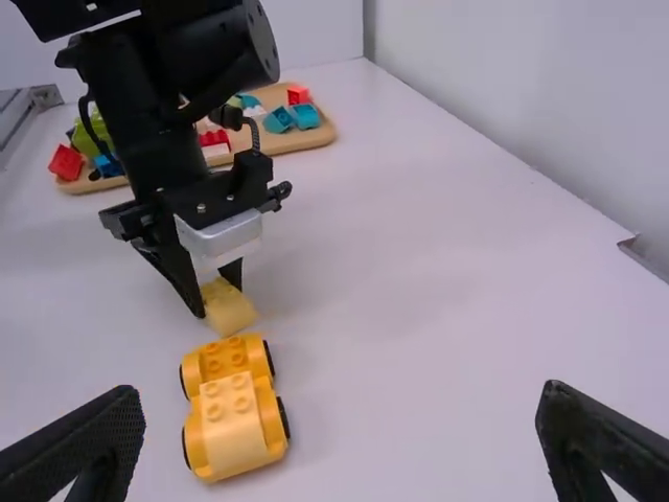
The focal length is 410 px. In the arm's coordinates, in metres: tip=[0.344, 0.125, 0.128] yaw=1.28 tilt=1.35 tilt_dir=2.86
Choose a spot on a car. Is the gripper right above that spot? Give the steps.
Car: at (232, 417)
Going straight down, the gripper lands: below the picture
Offset right in the picture ≈ -0.066 m
Offset up in the picture ≈ 0.071 m
Picture right, in the arm's axes = (cos(yaw), sin(yaw)) = (cos(1.28), sin(1.28)) = (0.287, 0.958)
Picture up, in the arm's axes = (-sin(yaw), cos(yaw)) = (-0.958, 0.287)
Move = offset right * picture right + offset up * picture up = -0.066 * (0.287, 0.958) + 0.071 * (-0.958, 0.287) = (-0.087, -0.043) m
Goal = tip + move = (0.344, 0.125) + (-0.087, -0.043) = (0.257, 0.082) m
Distance to move = sqrt((-0.087)^2 + (-0.043)^2) = 0.097 m
Lined up (within 0.02 m)? 0.097 >= 0.02, so no
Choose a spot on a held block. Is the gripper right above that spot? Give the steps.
Held block: at (226, 306)
Going straight down, the gripper lands: below the picture
Offset right in the picture ≈ -0.096 m
Offset up in the picture ≈ 0.178 m
Picture right, in the arm's axes = (cos(yaw), sin(yaw)) = (cos(1.28), sin(1.28)) = (0.287, 0.958)
Picture up, in the arm's axes = (-sin(yaw), cos(yaw)) = (-0.958, 0.287)
Move = offset right * picture right + offset up * picture up = -0.096 * (0.287, 0.958) + 0.178 * (-0.958, 0.287) = (-0.198, -0.041) m
Goal = tip + move = (0.344, 0.125) + (-0.198, -0.041) = (0.146, 0.084) m
Distance to move = sqrt((-0.198)^2 + (-0.041)^2) = 0.202 m
Lined up (within 0.02 m)? 0.202 >= 0.02, so no
